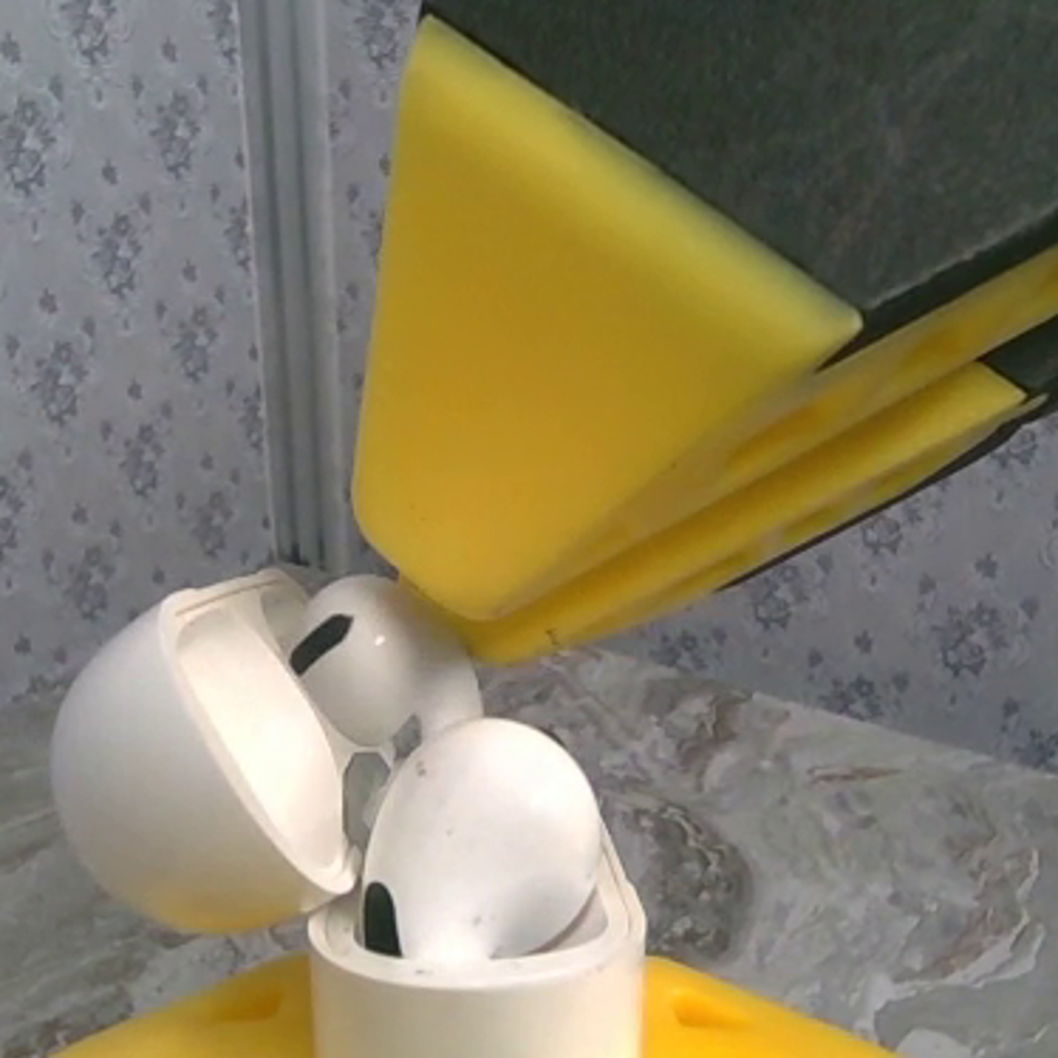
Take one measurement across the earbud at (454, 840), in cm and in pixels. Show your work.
True size ≈ 1.5 cm
Endpoints: (370, 836), (602, 848)
Size in pixels = √((602 − 370)² + (848 − 836)²) = 232 px
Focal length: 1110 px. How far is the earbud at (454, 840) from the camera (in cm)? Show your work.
Distance from the camera = focal length × true size / size in pixels = 1110 × 1.5 / 232 = 7.2 cm
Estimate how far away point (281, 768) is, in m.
0.07
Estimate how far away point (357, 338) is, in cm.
79.5
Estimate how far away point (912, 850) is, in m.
0.53
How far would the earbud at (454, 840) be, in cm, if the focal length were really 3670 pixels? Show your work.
Distance from the camera = focal length × true size / size in pixels = 3670 × 1.5 / 232 = 23.7 cm
